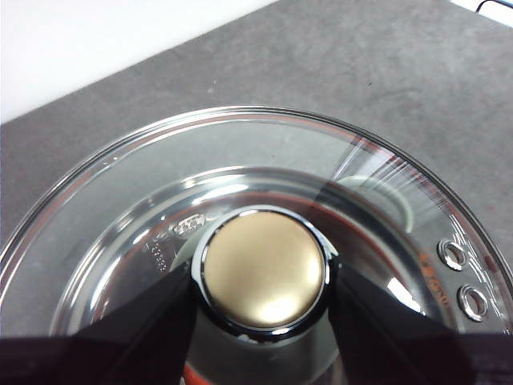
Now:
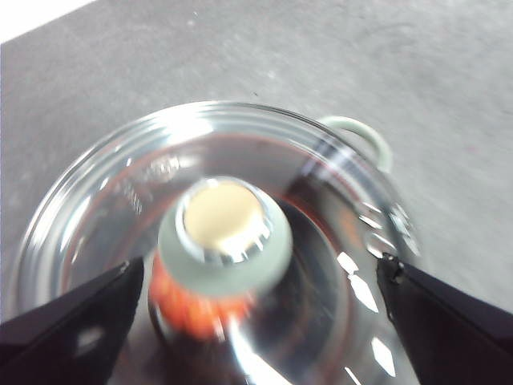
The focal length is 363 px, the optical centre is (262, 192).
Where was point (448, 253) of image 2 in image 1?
hidden
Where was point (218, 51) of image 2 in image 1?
hidden
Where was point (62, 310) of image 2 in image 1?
on the gripper
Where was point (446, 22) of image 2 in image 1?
[451, 87]
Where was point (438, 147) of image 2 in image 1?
hidden
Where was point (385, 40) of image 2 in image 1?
[394, 104]
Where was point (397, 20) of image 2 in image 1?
[404, 86]
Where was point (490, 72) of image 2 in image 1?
[497, 133]
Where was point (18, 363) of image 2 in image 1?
on the gripper
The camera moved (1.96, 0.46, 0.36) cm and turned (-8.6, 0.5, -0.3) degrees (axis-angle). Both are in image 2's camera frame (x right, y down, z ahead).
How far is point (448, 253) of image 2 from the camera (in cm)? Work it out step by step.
Match in image 1: hidden, so can't triangulate
Depth by eye ≈ 38.2 cm
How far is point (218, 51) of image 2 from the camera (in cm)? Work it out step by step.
Match in image 1: hidden, so can't triangulate
Depth by eye ≈ 49.9 cm
